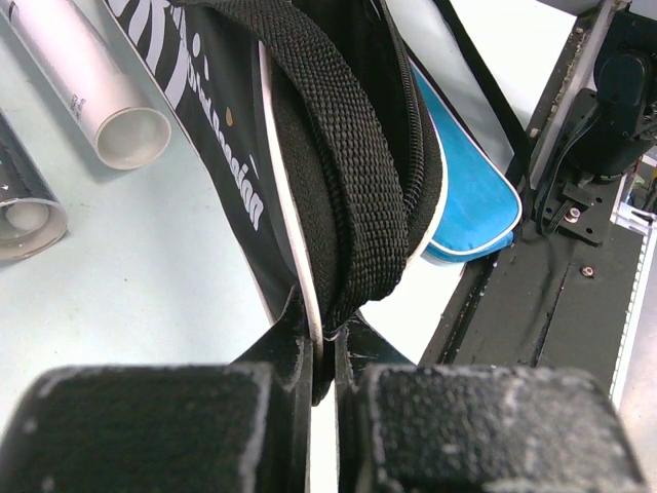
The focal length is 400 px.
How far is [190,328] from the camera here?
1.017 ft

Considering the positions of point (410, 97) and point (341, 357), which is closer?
point (341, 357)

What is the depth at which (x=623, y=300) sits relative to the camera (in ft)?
1.135

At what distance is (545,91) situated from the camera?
1.524 feet

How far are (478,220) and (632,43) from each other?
17.2cm

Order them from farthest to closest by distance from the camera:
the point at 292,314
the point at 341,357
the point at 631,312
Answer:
the point at 631,312, the point at 292,314, the point at 341,357

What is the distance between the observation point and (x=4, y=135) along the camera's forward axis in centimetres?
31.9

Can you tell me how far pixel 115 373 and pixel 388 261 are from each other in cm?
7.9

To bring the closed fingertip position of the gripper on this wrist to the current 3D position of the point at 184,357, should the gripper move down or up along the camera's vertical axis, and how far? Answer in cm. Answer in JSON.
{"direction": "down", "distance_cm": 6.4}

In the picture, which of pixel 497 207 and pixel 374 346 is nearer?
pixel 374 346

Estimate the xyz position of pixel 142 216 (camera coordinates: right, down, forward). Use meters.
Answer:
(-0.165, -0.029, 0.348)

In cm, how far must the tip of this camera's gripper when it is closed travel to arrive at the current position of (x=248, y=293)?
18.9

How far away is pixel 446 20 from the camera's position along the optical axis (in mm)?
499

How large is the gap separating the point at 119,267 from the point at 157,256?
0.101 feet

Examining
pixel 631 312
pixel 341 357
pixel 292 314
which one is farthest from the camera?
pixel 631 312

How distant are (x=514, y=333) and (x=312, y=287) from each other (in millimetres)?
280

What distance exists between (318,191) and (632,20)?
13.27 inches

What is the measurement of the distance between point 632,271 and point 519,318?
0.125 meters

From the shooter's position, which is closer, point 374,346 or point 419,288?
point 374,346

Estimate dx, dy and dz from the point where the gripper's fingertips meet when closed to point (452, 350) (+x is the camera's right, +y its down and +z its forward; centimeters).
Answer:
(9.8, 6.3, 17.1)

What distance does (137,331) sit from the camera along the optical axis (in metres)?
0.305

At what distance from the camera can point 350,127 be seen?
102 mm

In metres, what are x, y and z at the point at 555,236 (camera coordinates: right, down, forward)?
(0.208, -0.012, 0.370)

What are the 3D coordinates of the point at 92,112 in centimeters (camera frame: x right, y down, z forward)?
(-19.1, -11.0, 31.8)

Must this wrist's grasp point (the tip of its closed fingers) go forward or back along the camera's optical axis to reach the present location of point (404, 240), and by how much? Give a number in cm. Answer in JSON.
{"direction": "back", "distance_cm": 4.2}

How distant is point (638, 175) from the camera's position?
0.414 meters

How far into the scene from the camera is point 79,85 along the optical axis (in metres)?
0.328
